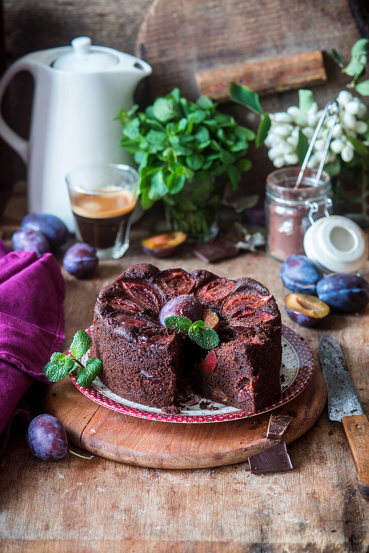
Distance from the mint plant bunch @ <185, 154> to the chocolate cake @ <173, 353> in millimetres?
Answer:
291 millimetres
What depth does the camera see the mint plant bunch @ <185, 154> at in millimetres?
Answer:
925 millimetres
Depth of the glass jar @ <293, 209> minus depth of the chocolate cake @ <173, 353> in millimetres?
Answer:
223 millimetres
Distance between the red rimmed plate @ <212, 409> and the glass cup @ <103, 206> please
In millimetres, please.
Answer:
323 millimetres
Estimate how far from the lens the spot at pixel <269, 95> is. In millimetres, please.
Answer:
1041 millimetres
what depth is the red rimmed plate @ <212, 409> at
In millimetres, please.
Answer:
715 millimetres
The spot at pixel <183, 18> is how far from the camera in millimetres?
Answer:
1021 millimetres
